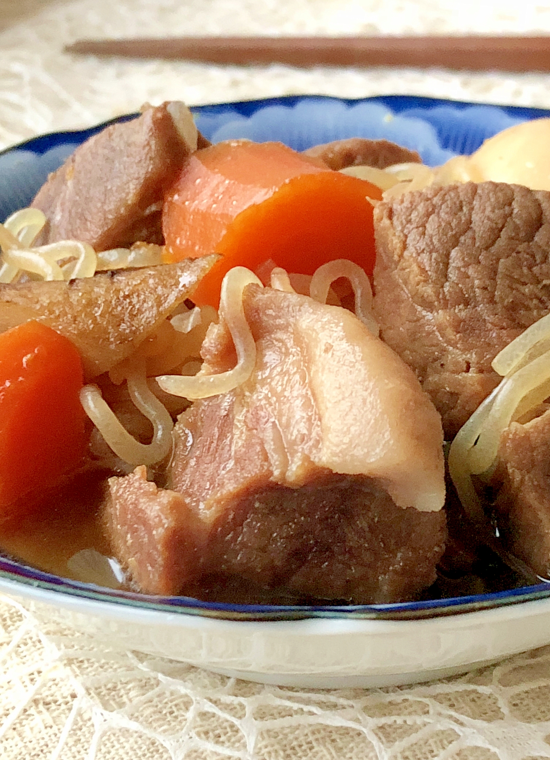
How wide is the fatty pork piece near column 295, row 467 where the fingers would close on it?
around 4.5 cm
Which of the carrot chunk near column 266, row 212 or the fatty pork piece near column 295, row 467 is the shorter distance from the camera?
the fatty pork piece
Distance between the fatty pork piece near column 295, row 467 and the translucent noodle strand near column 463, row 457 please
around 2.9 cm
